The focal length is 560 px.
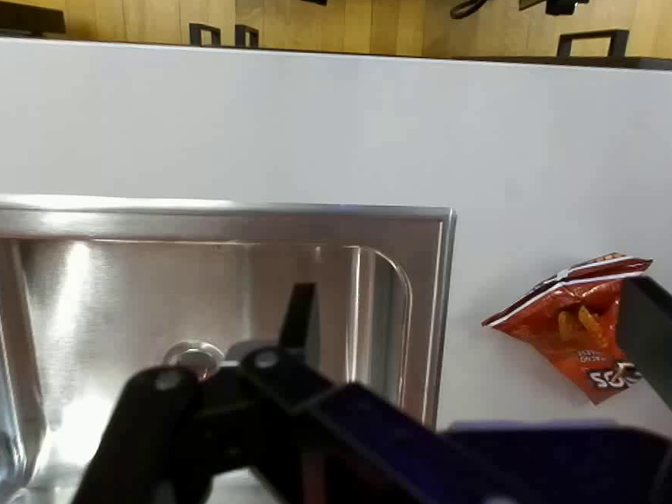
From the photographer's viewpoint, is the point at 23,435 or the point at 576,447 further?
the point at 23,435

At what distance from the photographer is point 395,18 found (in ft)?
4.009

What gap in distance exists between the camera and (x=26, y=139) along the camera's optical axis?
42.5 centimetres

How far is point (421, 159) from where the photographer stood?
0.427 meters

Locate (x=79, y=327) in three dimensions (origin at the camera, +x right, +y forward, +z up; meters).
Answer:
(-0.263, 0.589, -0.077)

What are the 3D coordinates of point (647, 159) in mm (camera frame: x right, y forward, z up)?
(246, 426, 72)

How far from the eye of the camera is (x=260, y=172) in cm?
43.3

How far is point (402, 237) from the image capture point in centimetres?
44.6

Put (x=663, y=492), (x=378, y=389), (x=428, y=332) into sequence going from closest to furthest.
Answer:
(x=663, y=492)
(x=428, y=332)
(x=378, y=389)

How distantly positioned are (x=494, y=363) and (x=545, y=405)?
0.219 ft

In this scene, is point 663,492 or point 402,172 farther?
point 402,172

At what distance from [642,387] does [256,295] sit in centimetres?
37.5

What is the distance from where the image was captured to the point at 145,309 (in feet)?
1.912

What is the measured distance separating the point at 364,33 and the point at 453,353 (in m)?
0.947

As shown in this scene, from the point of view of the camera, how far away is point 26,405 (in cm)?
61.3

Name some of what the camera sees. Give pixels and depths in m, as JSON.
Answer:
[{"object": "packet", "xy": [568, 324], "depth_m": 0.415}]

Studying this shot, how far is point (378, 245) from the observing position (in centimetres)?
45.0

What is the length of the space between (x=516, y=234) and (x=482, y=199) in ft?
0.137
